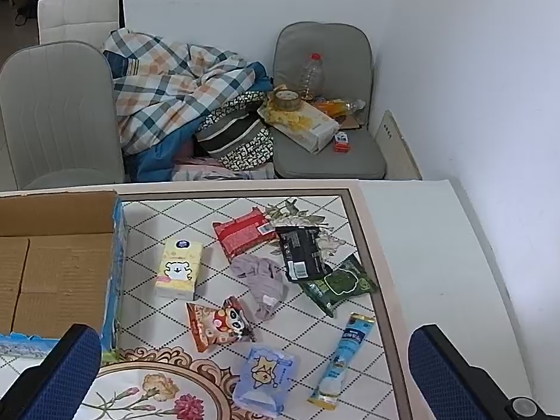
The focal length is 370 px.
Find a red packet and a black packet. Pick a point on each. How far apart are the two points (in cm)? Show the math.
Red packet: at (244, 231), depth ≈ 63.5 cm
Black packet: at (300, 252), depth ≈ 63.0 cm
Difference across the image ≈ 10.2 cm
Depth difference = 63.5 − 63.0 = 0.5 cm
Total distance = √(difference across the image² + depth difference²) = √(10.2² + 0.5²) = 10.2 cm
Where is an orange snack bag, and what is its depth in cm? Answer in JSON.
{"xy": [216, 324], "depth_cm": 51.6}
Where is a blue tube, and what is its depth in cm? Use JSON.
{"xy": [341, 360], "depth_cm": 51.3}
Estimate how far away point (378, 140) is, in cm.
130.6
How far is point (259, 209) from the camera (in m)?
0.703
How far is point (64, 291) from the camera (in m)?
0.550
